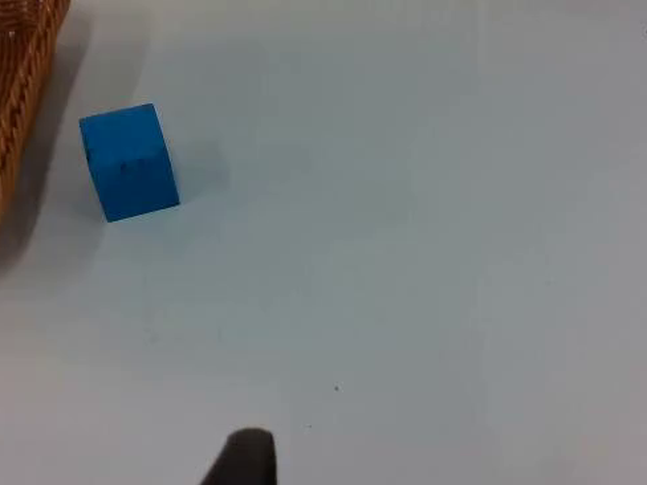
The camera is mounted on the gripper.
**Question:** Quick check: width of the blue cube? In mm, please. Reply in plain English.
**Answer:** A grasp on the blue cube requires a jaw opening of about 47 mm.

